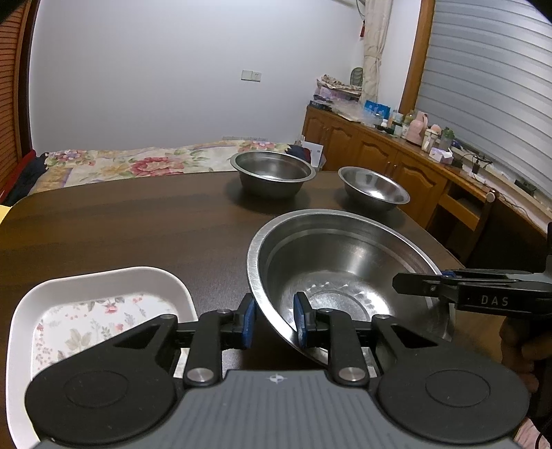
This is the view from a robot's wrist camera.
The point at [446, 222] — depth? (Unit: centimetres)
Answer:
128 centimetres
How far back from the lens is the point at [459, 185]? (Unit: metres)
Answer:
1.03 metres
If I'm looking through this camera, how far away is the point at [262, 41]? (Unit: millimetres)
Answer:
1654 millimetres
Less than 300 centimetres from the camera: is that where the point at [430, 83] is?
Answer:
yes
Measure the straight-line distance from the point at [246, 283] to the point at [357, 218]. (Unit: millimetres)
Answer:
123 millimetres
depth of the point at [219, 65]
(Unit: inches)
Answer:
66 inches
